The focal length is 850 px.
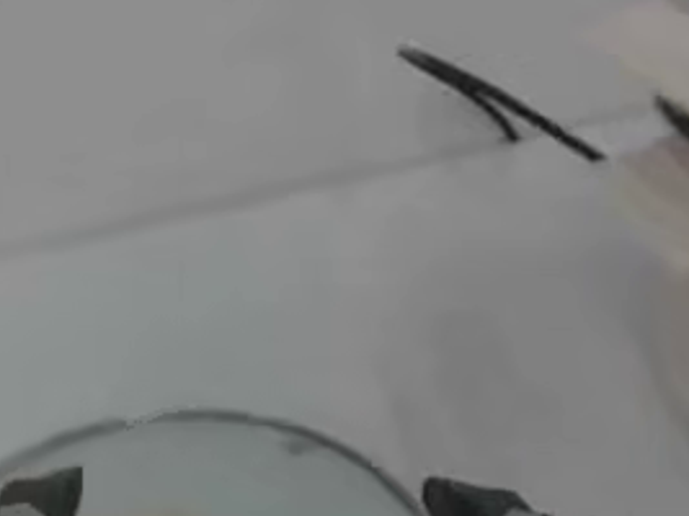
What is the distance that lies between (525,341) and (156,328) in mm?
219

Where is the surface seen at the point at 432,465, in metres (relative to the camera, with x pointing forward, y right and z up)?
(0.408, 0.040, -0.098)

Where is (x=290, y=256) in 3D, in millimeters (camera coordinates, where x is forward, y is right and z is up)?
(575, -39, 1)

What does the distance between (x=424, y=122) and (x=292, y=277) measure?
0.179 metres

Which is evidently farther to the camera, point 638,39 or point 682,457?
point 682,457

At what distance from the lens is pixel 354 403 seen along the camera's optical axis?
449 mm

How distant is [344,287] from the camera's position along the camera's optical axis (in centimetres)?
53.9

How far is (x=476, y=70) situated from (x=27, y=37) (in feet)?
1.063

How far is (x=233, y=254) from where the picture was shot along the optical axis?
0.587 metres

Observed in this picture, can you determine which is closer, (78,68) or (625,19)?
(625,19)

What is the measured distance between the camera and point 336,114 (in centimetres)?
63.9

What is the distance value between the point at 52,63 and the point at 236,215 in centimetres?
17.1

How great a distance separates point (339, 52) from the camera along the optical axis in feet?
2.021

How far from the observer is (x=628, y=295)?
19.60 inches

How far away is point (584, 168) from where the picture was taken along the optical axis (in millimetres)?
620

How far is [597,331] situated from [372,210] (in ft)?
0.627

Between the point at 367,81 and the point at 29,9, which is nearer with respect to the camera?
the point at 29,9

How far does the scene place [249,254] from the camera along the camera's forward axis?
0.585 metres

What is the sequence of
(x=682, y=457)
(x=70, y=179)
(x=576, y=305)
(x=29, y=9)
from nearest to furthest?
1. (x=682, y=457)
2. (x=576, y=305)
3. (x=29, y=9)
4. (x=70, y=179)

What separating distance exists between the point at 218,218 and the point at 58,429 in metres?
0.229

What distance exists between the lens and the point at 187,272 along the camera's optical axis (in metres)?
0.575

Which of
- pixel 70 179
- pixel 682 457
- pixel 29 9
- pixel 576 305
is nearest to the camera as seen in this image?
pixel 682 457

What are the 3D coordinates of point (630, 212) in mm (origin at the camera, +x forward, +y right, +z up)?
(333, 103, 16)
